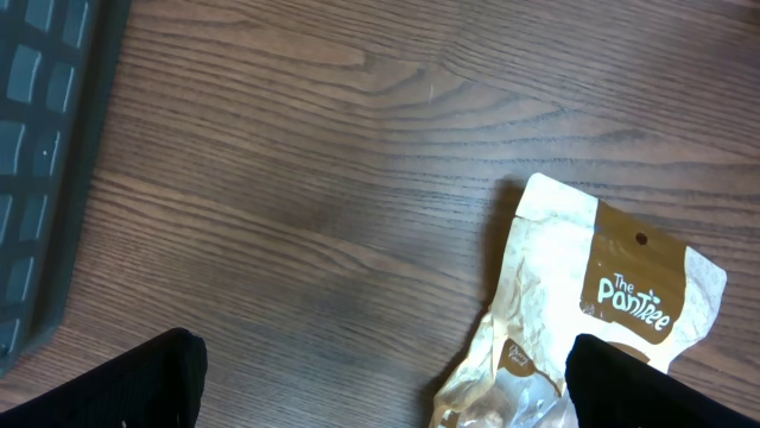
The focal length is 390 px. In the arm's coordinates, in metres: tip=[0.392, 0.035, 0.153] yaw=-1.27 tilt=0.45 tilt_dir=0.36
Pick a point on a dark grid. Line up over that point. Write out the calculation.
Dark grid: at (30, 186)
Where the gripper would land: (387, 265)
Offset right in the picture: about -0.188 m
Offset up in the picture: about 0.048 m
Picture right, in the arm's axes = (cos(yaw), sin(yaw)) = (cos(-1.27), sin(-1.27)) = (0.296, -0.955)
Picture up, in the arm's axes = (-sin(yaw), cos(yaw)) = (0.955, 0.296)
Move = offset right * picture right + offset up * picture up = -0.188 * (0.296, -0.955) + 0.048 * (0.955, 0.296) = (-0.010, 0.194) m
New position = tip + move = (0.392, 0.035) + (-0.010, 0.194) = (0.382, 0.229) m
Length of the move = sqrt((-0.010)^2 + 0.194^2) = 0.194 m
Lined up before moving (within 0.02 m)? 0.194 >= 0.02, so no
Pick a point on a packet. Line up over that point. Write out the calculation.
Packet: at (600, 278)
Where the gripper would land: (387, 265)
Offset right in the picture: about 0.114 m
Offset up in the picture: about 0.000 m
Picture right, in the arm's axes = (cos(yaw), sin(yaw)) = (cos(-1.27), sin(-1.27)) = (0.296, -0.955)
Picture up, in the arm's axes = (-sin(yaw), cos(yaw)) = (0.955, 0.296)
Move = offset right * picture right + offset up * picture up = 0.114 * (0.296, -0.955) + 0.000 * (0.955, 0.296) = (0.034, -0.109) m
New position = tip + move = (0.392, 0.035) + (0.034, -0.109) = (0.426, -0.074) m
Length of the move = sqrt(0.034^2 + (-0.109)^2) = 0.114 m
Lined up before moving (within 0.02 m)? 0.114 >= 0.02, so no
